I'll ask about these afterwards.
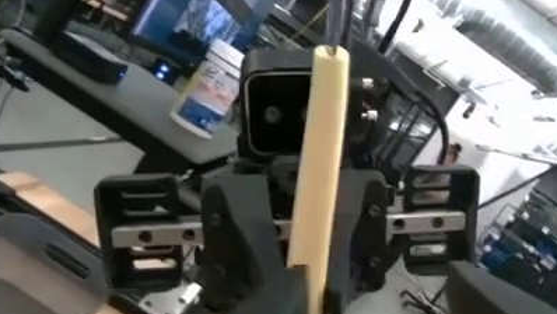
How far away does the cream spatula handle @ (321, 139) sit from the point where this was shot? approximately 125mm
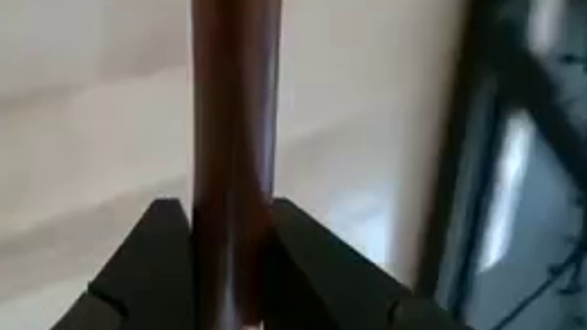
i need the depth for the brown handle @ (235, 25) approximately 77mm
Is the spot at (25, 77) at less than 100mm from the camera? no
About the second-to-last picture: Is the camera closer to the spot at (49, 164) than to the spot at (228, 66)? no
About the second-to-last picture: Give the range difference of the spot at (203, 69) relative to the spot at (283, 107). approximately 839mm
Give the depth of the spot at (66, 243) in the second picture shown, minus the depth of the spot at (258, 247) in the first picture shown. 91mm
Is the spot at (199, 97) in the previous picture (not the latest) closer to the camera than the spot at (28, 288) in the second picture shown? no
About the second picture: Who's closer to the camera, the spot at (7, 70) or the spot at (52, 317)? the spot at (7, 70)
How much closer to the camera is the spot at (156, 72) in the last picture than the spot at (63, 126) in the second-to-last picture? 3283mm
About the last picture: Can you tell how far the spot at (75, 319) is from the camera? approximately 68mm
